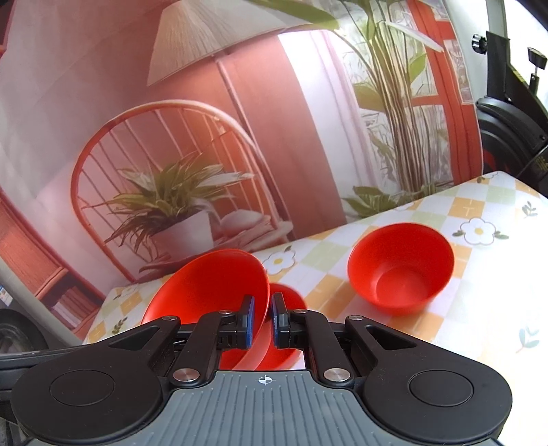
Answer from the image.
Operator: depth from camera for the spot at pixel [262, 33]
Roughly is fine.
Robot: 12 inches
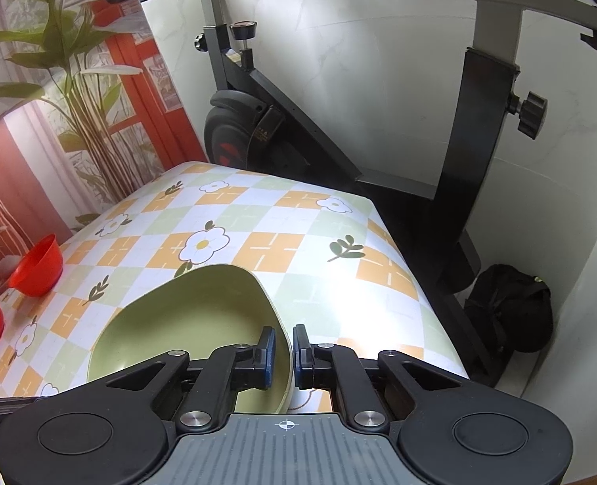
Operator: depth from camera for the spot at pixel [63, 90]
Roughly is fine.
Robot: 17 inches
